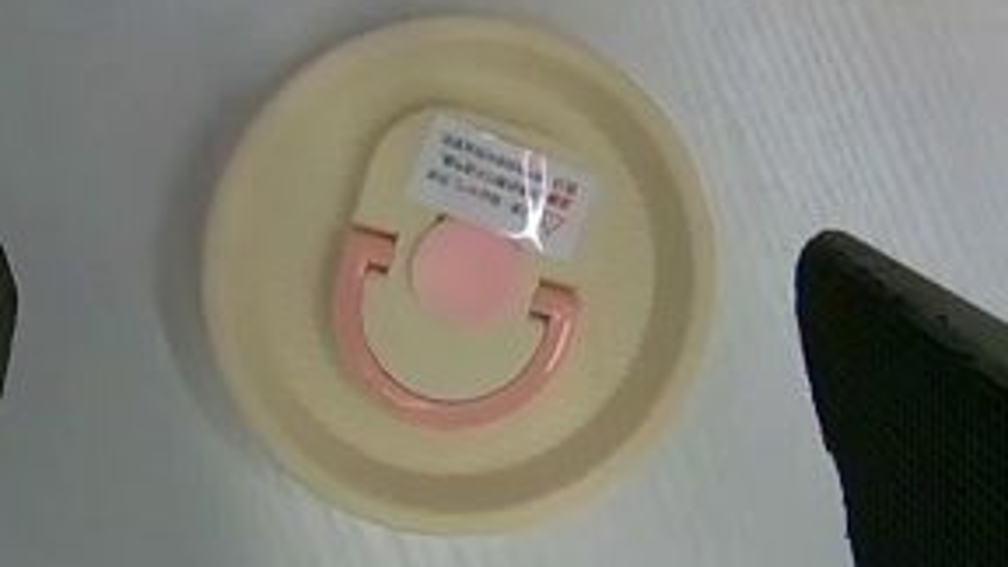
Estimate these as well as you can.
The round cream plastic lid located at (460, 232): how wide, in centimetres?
I'd say 11.4 cm.
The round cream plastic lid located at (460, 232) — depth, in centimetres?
Roughly 30.1 cm from the viewpoint.
